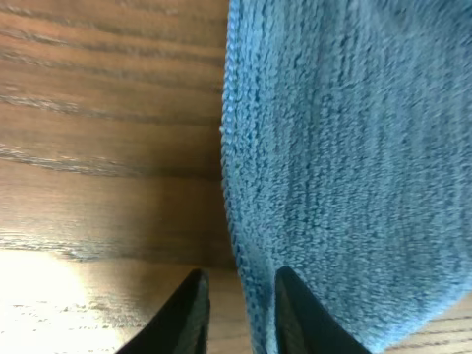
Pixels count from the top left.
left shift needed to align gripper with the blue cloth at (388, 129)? no
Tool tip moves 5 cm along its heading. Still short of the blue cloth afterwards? no
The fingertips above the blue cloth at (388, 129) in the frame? no
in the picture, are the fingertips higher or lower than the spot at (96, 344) higher
